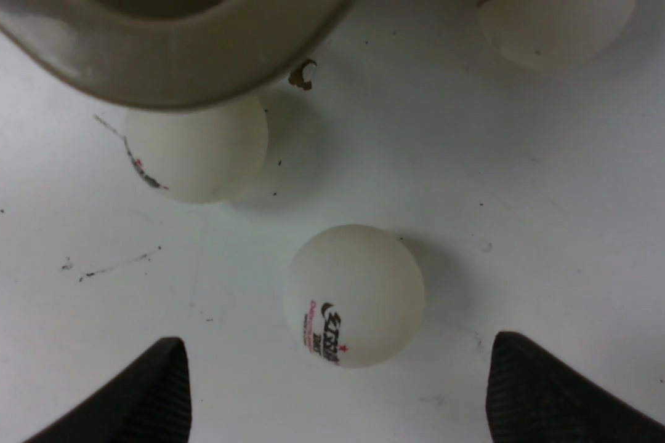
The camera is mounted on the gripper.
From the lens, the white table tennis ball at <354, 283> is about 0.141 meters away.
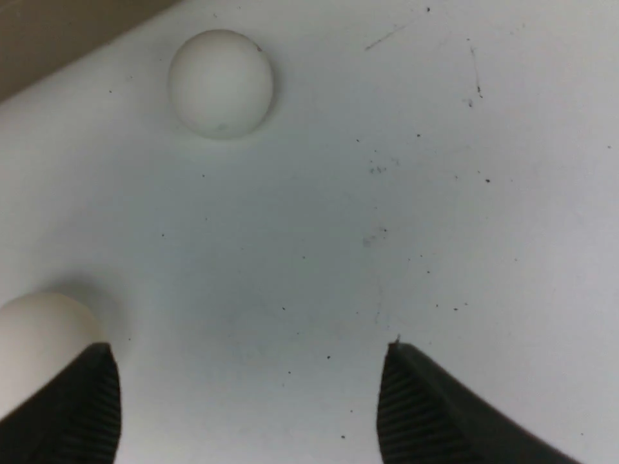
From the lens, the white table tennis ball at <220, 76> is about 0.208 meters away.
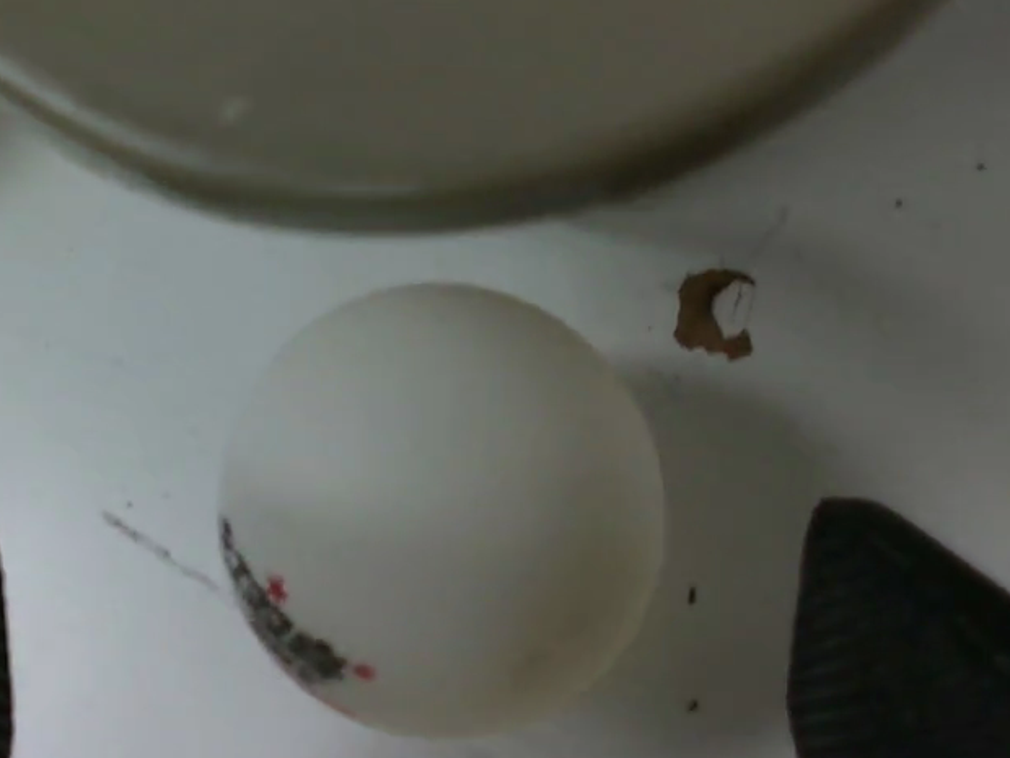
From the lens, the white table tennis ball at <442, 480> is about 0.117 meters away.
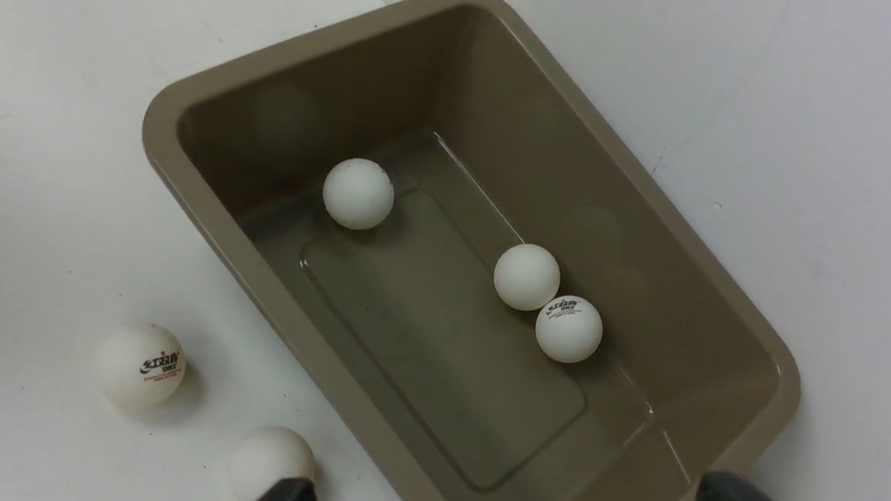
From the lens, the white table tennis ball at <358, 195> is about 0.439 meters away.
